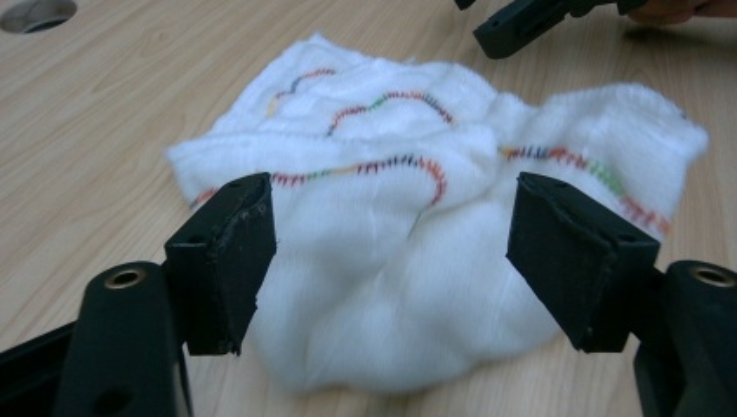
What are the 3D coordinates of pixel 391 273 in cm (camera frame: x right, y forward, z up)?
(0.8, 13.3, -2.3)

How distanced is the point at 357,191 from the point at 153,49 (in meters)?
0.20

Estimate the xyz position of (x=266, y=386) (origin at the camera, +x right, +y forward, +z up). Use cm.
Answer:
(-3.6, 13.1, -6.2)

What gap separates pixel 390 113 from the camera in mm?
195

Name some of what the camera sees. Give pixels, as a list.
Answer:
- cloth (383, 174)

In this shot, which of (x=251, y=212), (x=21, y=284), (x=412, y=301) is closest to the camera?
(x=251, y=212)

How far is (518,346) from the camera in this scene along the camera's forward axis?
0.13 m

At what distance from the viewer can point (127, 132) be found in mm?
201

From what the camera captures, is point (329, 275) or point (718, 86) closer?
point (329, 275)

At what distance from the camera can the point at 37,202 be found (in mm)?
175

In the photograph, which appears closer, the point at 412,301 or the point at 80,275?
the point at 412,301

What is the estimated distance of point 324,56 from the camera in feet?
0.79

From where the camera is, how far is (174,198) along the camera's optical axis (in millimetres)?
177

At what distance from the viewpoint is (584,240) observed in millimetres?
74

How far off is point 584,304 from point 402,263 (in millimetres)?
66

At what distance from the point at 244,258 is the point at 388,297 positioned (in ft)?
0.21

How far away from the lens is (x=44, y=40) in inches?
9.82

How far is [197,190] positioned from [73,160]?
7.5cm
